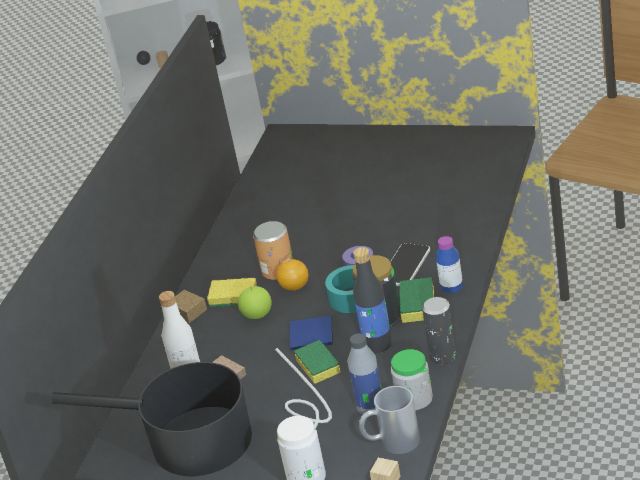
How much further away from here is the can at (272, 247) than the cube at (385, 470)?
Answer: 0.54 m
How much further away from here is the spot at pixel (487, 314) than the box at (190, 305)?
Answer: 0.81 m
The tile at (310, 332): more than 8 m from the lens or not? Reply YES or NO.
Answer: NO
